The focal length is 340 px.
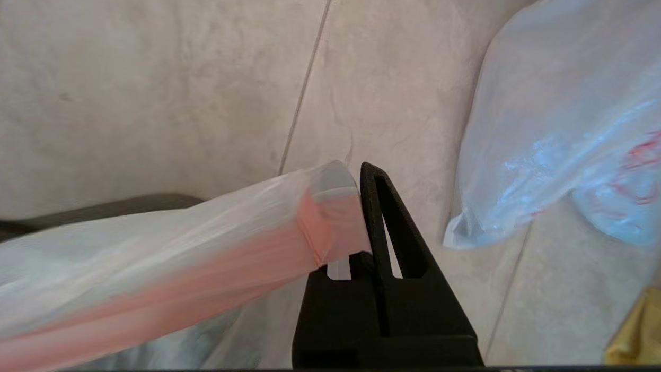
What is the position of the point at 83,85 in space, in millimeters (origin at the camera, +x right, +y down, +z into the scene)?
(-256, -105, 352)

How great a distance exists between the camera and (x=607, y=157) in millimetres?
259

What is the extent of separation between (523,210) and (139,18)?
429 mm

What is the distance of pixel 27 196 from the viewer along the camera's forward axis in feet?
1.161

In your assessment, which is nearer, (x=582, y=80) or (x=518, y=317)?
(x=582, y=80)

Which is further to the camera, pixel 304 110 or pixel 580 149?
pixel 304 110

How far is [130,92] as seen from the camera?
0.355m

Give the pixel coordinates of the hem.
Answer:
(203, 244)

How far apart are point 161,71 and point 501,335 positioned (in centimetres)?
49.7

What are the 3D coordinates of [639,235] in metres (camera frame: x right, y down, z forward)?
(0.340, 0.054, 0.370)

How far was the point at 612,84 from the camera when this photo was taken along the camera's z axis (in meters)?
0.245

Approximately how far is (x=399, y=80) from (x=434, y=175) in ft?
0.374

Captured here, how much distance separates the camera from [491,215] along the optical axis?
329 millimetres

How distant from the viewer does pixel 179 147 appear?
0.362 m

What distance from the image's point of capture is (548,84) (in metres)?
0.294

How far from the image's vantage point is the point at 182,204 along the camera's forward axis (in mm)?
367

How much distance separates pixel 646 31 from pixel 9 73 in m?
0.565
